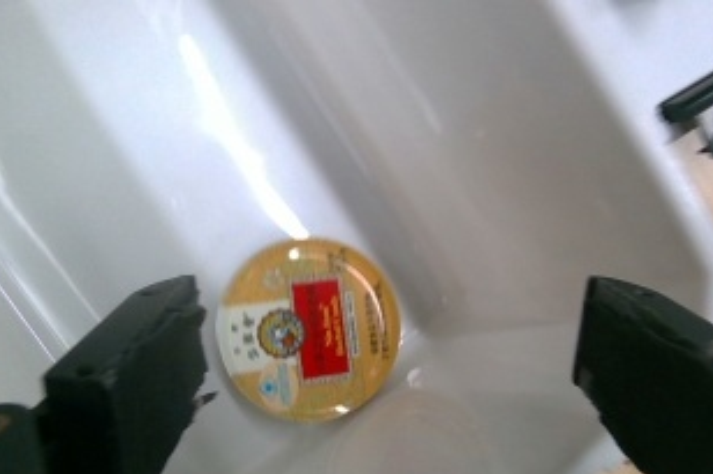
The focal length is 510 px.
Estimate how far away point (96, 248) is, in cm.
19.4
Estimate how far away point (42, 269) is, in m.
0.190
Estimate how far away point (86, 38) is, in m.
0.197
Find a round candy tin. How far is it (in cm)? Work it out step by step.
Location: (311, 315)
Edge pixels: (218, 329), (399, 329)
Size in the image = 399 − 218 = 181 px
Physical size ≈ 7.2 cm
Depth = focal length × physical size / size in the image = 510 × 7.2 / 181 = 20.3 cm
